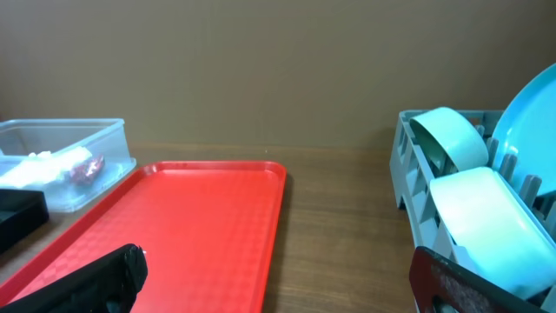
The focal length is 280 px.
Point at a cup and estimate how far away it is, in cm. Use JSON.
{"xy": [493, 225], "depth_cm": 20.6}
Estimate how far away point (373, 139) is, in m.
0.594
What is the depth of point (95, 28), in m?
0.628
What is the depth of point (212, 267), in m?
0.337
